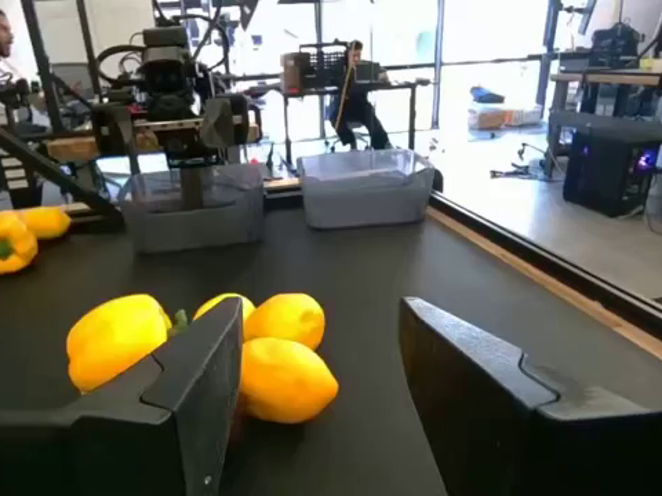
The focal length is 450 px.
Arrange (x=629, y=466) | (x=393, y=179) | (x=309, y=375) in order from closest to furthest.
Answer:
(x=629, y=466) < (x=309, y=375) < (x=393, y=179)

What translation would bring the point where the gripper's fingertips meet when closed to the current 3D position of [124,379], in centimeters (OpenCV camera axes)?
(-3.1, 0.2, -4.6)

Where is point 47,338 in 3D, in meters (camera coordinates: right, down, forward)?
(-0.279, 0.089, 0.416)

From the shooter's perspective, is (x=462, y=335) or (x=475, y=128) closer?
(x=462, y=335)

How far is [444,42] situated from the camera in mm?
4753

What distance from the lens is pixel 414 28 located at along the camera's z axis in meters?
4.63

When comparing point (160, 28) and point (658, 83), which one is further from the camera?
point (658, 83)

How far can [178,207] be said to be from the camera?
60.2 cm

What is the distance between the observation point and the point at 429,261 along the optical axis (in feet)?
1.84

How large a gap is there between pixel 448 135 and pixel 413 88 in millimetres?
765

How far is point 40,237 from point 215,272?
0.992ft

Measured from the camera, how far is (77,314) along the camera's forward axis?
17.86 inches

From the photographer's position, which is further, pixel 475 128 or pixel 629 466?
pixel 475 128

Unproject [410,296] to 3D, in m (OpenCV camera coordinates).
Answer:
(0.082, 0.052, 0.484)

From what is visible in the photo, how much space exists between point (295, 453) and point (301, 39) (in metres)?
4.61

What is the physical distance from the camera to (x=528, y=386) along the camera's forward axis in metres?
0.07

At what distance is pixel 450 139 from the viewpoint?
16.523 feet

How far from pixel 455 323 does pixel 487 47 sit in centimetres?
548.2

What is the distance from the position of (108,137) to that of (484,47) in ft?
16.91

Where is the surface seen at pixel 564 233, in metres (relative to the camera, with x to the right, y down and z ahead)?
(1.357, -0.085, 2.738)

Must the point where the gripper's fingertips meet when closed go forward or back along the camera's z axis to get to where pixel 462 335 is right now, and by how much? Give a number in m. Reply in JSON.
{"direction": "back", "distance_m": 0.025}

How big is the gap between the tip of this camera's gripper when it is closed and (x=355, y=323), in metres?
0.33

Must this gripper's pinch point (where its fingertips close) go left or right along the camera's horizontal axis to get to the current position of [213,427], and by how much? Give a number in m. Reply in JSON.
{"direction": "left", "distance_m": 0.021}

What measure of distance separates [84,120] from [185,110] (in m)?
1.66

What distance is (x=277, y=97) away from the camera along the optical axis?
170.72 inches

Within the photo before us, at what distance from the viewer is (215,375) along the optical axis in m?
0.08

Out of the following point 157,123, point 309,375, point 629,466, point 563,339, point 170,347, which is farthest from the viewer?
point 157,123
